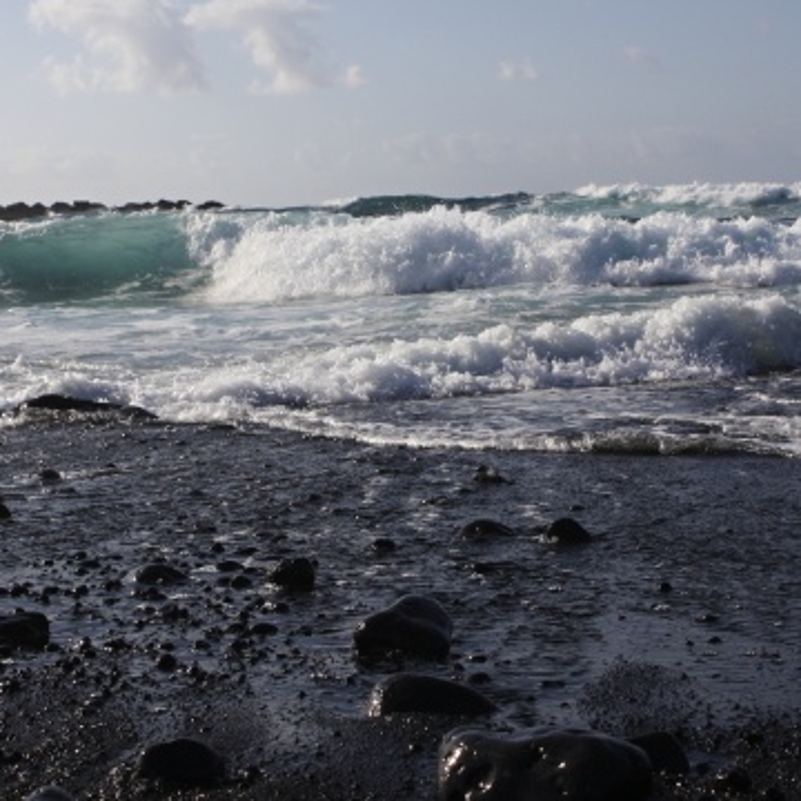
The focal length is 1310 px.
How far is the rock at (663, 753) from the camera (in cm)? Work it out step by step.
Edges: (648, 732), (683, 774)
Physical size ≈ 14.3 cm
Size in pixels = √((683 - 648)² + (774 - 732)²) = 55 px
Distance = focal length × physical size / size in pixels = 1310 × 14.3 / 55 = 340.6 cm
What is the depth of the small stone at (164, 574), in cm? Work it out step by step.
Edges: (134, 575), (187, 575)
Physical size ≈ 21.7 cm
Size in pixels = 187 - 134 = 53 px
Distance = focal length × physical size / size in pixels = 1310 × 21.7 / 53 = 536.4 cm
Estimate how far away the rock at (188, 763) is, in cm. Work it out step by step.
Edges: (137, 763), (225, 763)
Physical size ≈ 23.2 cm
Size in pixels = 225 - 137 = 88 px
Distance = focal length × physical size / size in pixels = 1310 × 23.2 / 88 = 345.4 cm
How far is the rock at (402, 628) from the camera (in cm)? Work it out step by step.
Edges: (353, 635), (452, 637)
Physical size ≈ 32.9 cm
Size in pixels = √((452 - 353)² + (637 - 635)²) = 99 px
Distance = focal length × physical size / size in pixels = 1310 × 32.9 / 99 = 435.3 cm
